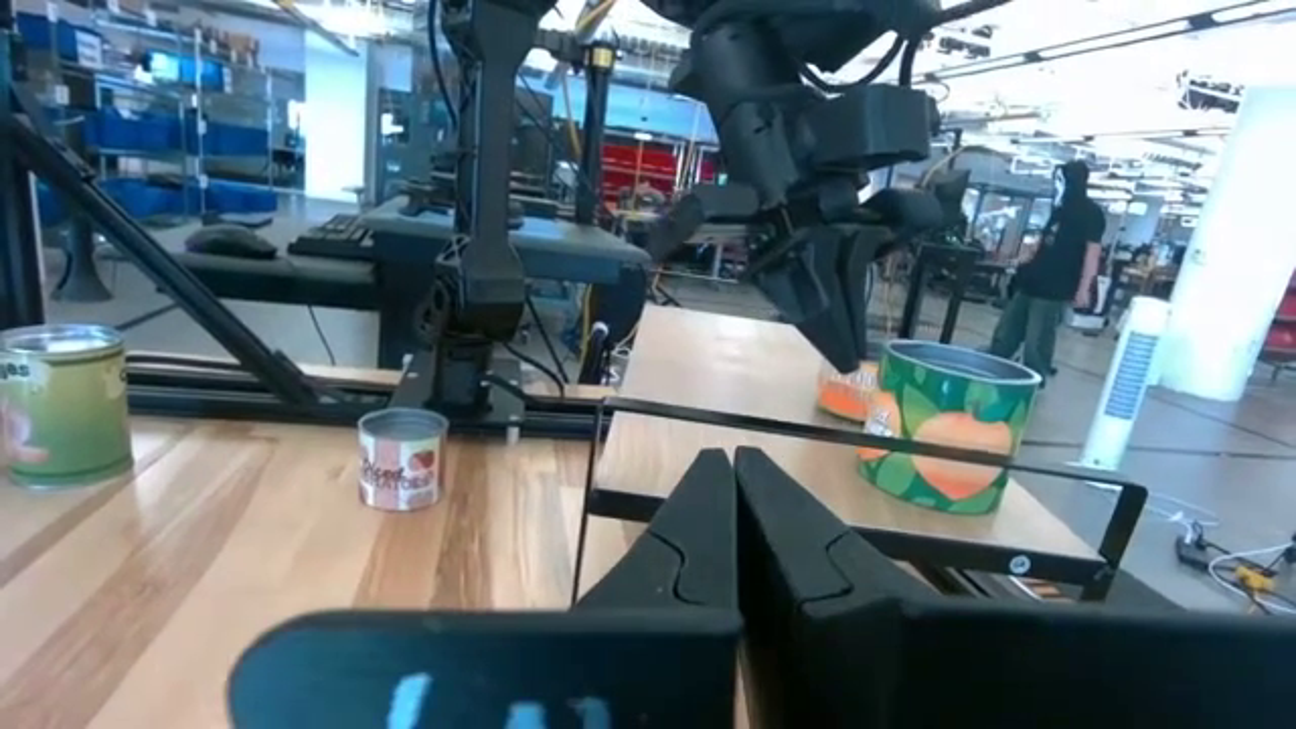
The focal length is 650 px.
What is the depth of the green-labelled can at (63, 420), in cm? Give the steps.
True size ≈ 11.6 cm
Opposite edges: (55, 324), (69, 485)
Size in the image = √((69 − 55)² + (485 − 324)²) = 162 px
Distance from the camera = focal length × true size ÷ size in the image = 650 × 11.6 ÷ 162 = 46.5 cm
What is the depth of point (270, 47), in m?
4.01
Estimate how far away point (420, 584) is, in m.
0.41
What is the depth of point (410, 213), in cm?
109.4
